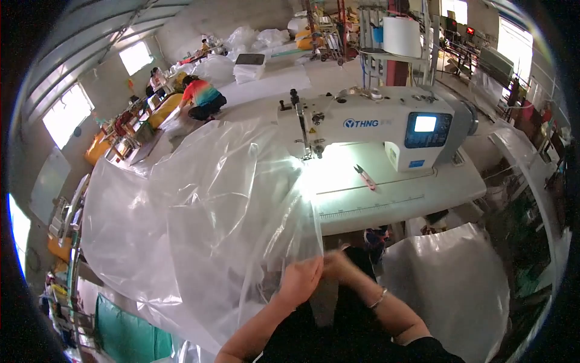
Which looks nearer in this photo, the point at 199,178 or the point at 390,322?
the point at 390,322

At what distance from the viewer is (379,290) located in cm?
32.3

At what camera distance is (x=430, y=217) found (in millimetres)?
827

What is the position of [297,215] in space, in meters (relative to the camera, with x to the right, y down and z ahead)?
(0.011, 0.077, 0.458)

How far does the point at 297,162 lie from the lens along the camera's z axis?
582 mm

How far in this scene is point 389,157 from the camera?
0.502 m

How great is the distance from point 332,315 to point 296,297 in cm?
11.8

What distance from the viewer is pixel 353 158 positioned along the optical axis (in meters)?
0.547

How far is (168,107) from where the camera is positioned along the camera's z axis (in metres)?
2.193

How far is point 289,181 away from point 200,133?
0.393m

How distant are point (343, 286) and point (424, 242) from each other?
504mm

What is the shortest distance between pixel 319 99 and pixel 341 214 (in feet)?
0.941

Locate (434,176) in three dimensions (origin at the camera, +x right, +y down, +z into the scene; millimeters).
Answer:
(435, -24, 445)

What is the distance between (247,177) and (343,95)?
1.009 feet

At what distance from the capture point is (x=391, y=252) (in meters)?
0.680

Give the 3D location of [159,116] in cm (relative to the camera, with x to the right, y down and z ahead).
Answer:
(-206.2, -104.5, 218.1)

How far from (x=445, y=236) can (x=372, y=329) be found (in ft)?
1.923

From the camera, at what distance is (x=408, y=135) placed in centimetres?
36.6

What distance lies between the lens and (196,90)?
1.950 metres
